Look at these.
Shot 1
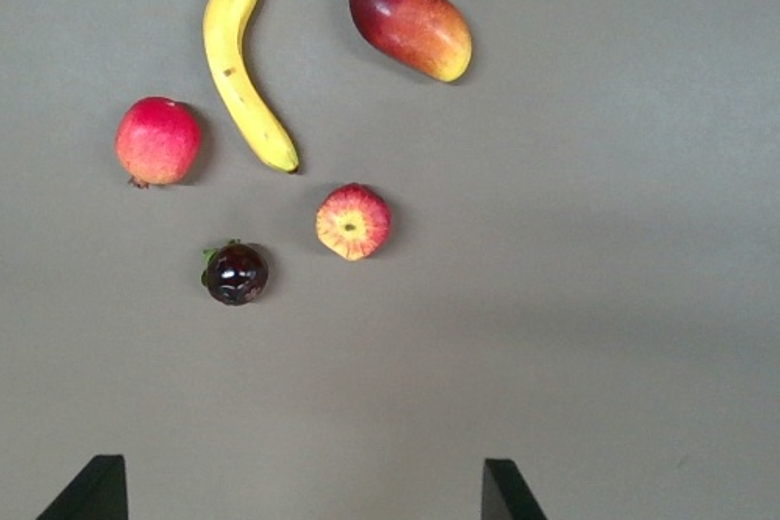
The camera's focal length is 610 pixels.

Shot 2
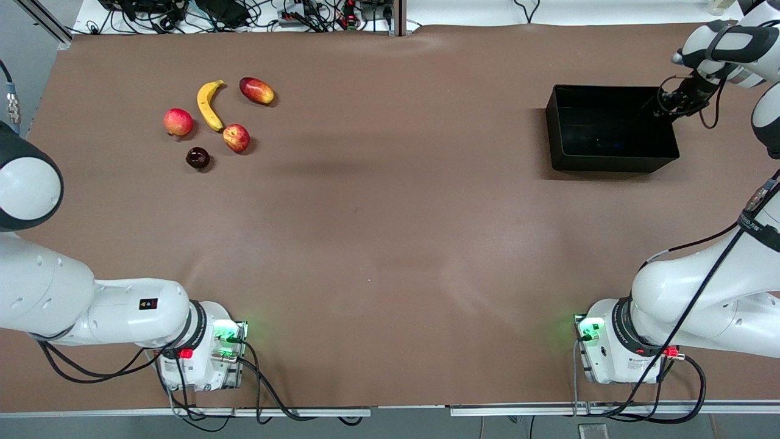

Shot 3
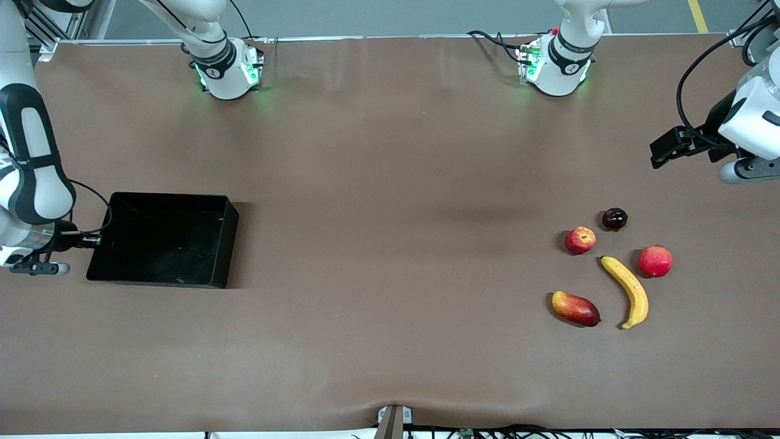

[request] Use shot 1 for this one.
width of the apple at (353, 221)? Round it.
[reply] 6 cm
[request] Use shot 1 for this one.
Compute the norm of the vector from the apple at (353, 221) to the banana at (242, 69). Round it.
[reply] 17 cm
